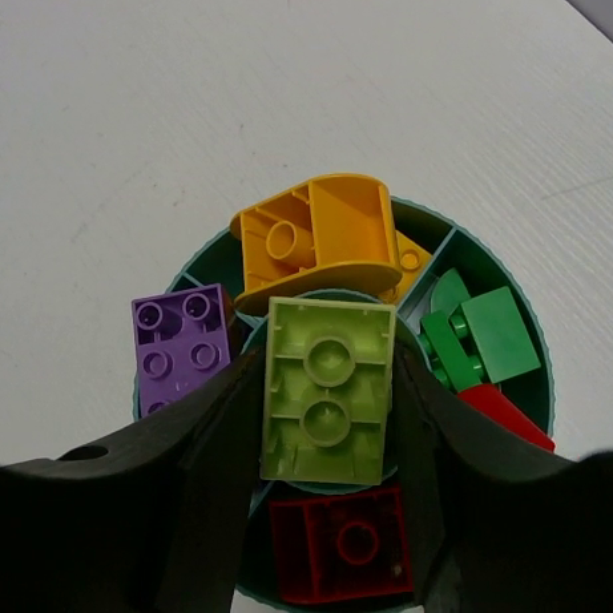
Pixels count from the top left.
To reach the green brick at (440, 343) from the image centre, should the gripper move away from or towards the image's left edge?
Away from.
If I crop a thin strip at a time from the right side, which of the green brick at (440, 343) or the lime green lego at (329, 367) stays in the picture longer?
The lime green lego.
If you tore the picture into two strips with a vertical tear separating the lime green lego at (329, 367) from the purple lego at (181, 326), which strip would the purple lego at (181, 326) be on, the right or left strip?
Left.
